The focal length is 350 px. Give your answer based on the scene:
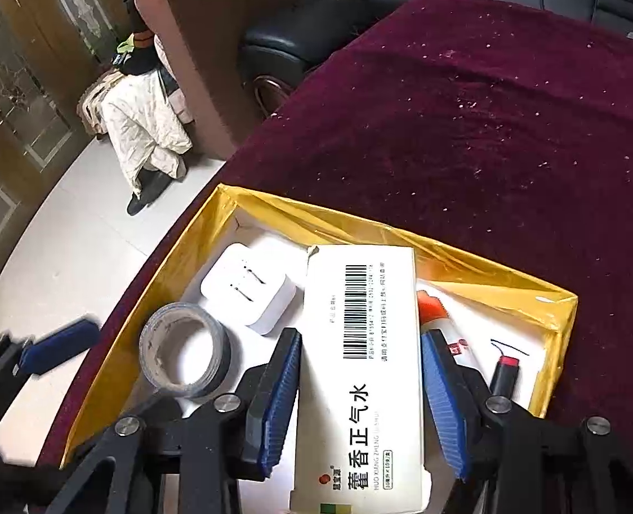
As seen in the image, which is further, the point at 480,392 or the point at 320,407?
the point at 320,407

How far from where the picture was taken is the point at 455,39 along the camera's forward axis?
1.053ft

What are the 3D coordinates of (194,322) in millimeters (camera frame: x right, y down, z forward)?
(-80, 42, 214)

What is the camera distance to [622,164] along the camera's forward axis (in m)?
0.187

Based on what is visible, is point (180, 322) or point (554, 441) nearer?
point (554, 441)

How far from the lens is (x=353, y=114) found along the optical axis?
11.20 inches

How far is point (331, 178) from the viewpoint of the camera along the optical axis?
0.834 feet

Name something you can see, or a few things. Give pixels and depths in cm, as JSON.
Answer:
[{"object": "dark red-tipped pen", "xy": [503, 375], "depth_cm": 14.4}, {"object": "yellow-rimmed white tray", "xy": [556, 310], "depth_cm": 12.7}, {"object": "orange-capped tube", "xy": [438, 316], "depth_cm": 16.6}, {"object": "black tape roll", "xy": [185, 352], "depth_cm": 21.1}, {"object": "white plug adapter", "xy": [249, 287], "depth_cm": 19.6}, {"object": "white medicine box", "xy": [359, 383], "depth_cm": 10.5}]

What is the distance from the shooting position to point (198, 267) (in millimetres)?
225

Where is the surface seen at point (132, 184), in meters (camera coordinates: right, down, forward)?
(-0.900, -0.336, 1.479)

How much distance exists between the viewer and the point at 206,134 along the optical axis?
1.360m

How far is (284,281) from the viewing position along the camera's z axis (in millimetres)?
192

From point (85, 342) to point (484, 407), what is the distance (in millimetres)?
194

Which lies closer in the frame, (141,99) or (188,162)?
(141,99)

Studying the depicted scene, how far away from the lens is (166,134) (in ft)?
4.454

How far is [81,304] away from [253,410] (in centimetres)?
172.1

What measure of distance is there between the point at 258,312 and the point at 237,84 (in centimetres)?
122.1

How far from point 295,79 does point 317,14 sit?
27.3 centimetres
